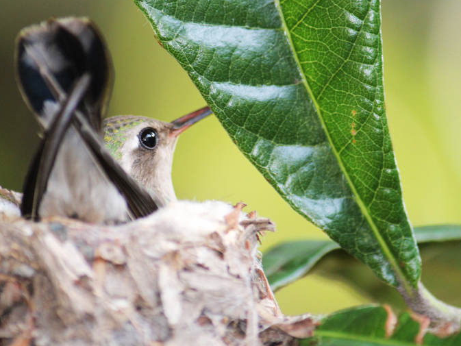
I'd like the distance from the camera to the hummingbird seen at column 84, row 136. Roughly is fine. Around 14 centimeters.
